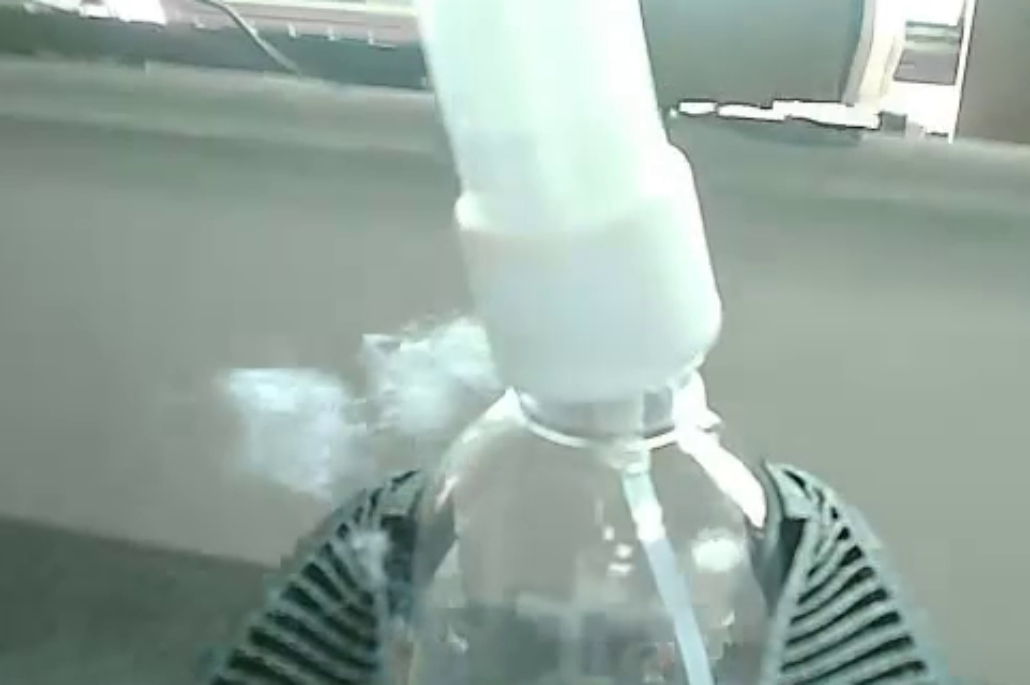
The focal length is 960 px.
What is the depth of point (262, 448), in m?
0.526
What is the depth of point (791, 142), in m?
0.406
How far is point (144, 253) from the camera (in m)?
0.519
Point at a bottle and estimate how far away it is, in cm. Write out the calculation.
Position in the image: (594, 609)
Edge pixels: (416, 592), (761, 592)
Apparent size = 761 - 416 = 345 px
Physical size: about 3.8 cm
Distance = focal length * physical size / apparent size = 960 * 3.8 / 345 = 10.6 cm
